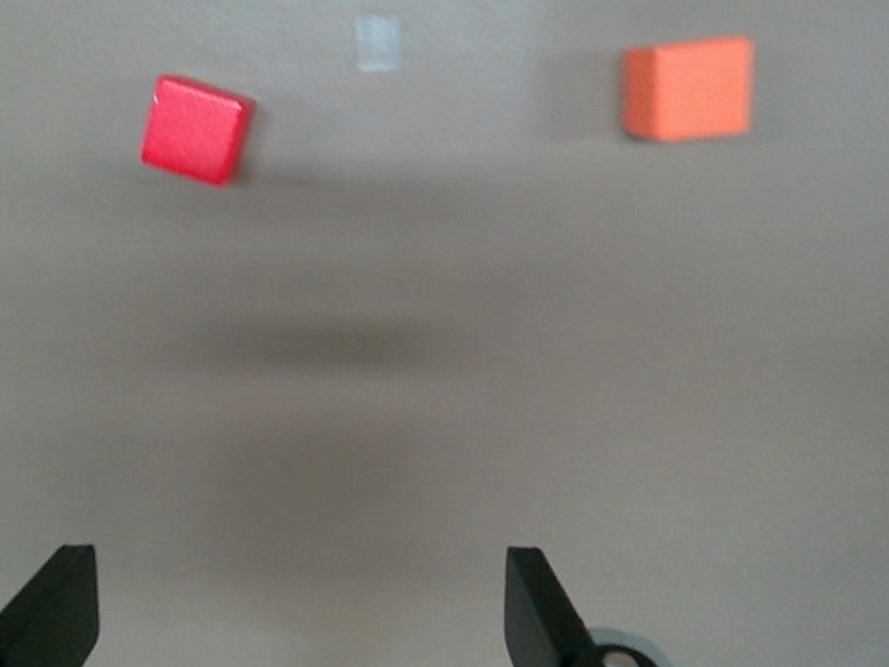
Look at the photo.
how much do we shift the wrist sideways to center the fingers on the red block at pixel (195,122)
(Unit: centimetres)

About 7.5 cm to the left, I think.

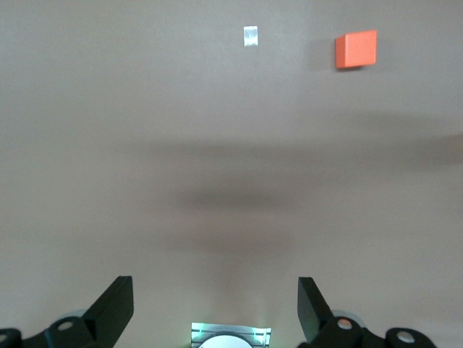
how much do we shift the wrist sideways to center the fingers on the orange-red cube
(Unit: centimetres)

About 20.7 cm to the right, I think.

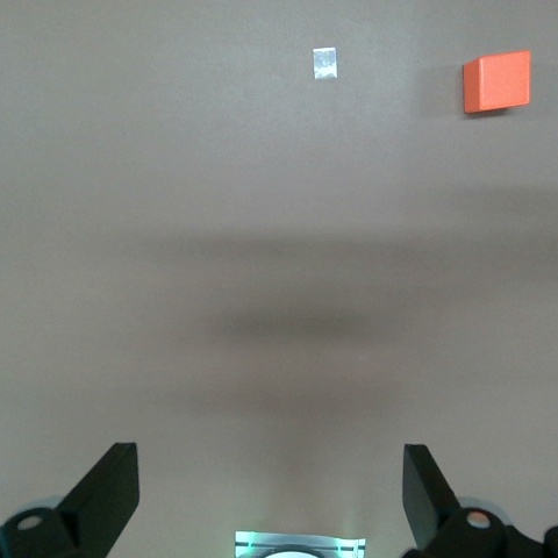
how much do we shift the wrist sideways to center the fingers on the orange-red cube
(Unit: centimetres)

About 20.4 cm to the right, I think.

